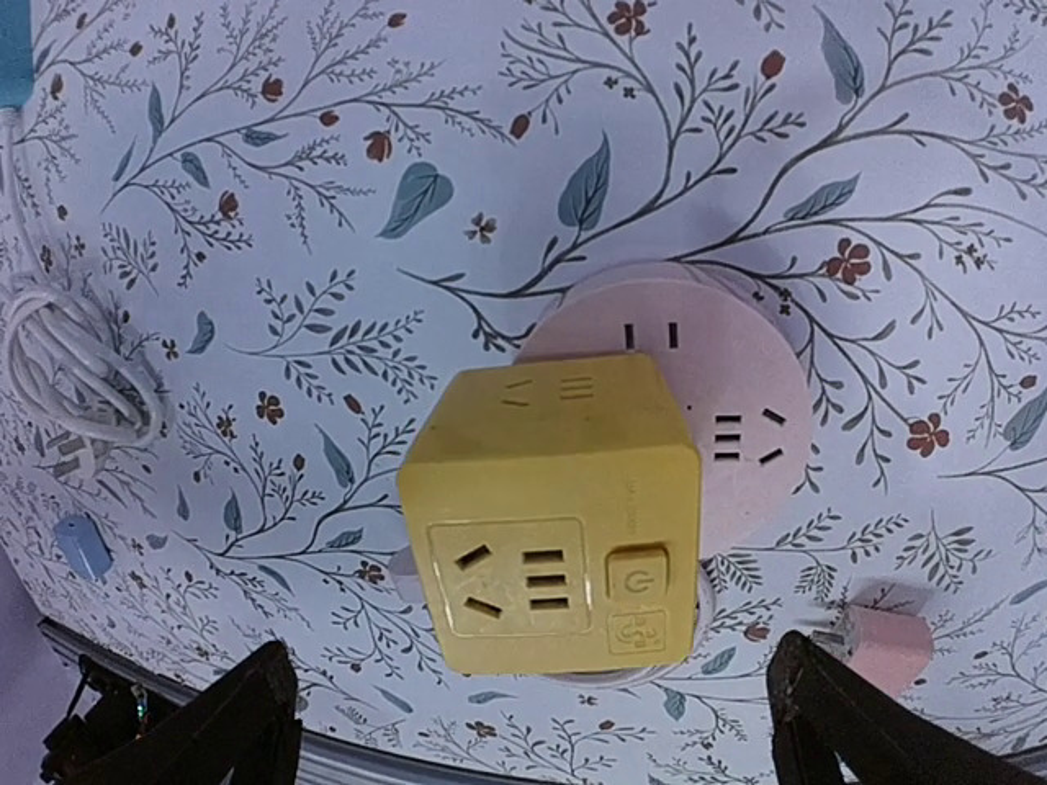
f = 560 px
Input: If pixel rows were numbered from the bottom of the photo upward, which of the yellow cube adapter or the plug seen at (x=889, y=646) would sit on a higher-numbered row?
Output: the yellow cube adapter
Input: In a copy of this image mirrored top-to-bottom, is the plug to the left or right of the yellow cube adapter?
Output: right
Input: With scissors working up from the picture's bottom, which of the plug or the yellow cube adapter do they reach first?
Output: the plug
